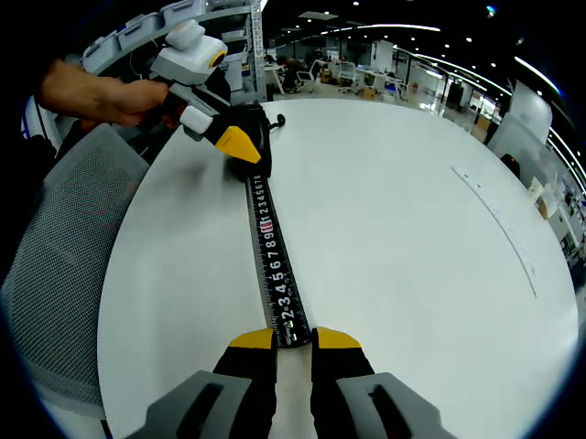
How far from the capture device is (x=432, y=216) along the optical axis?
0.19m

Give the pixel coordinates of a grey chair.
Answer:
(56, 265)

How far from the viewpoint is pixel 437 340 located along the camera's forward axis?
4.27 inches

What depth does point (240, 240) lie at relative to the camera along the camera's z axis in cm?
17.3

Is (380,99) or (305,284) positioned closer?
(305,284)

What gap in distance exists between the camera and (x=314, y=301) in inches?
5.42

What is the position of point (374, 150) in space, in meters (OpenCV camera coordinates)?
(0.132, -0.138, 0.280)

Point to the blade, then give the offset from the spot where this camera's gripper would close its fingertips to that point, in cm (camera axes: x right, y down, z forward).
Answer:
[272,262], offset (-2.1, -4.0, 1.9)

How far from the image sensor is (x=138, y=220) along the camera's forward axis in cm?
19.5

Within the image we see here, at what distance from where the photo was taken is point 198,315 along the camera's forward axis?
0.421 ft

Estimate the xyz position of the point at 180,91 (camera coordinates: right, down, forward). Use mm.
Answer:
(-124, -155, 141)

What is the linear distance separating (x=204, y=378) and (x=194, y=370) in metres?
0.08

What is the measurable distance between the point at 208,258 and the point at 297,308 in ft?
0.31

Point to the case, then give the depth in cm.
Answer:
(254,127), 19.3 cm

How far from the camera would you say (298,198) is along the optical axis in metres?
0.20

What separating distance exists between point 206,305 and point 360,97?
4398mm

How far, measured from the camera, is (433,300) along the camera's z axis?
0.13 metres

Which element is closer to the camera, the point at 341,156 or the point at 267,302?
the point at 267,302

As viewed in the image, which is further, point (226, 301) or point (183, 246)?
point (183, 246)

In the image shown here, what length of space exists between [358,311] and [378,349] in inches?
1.35
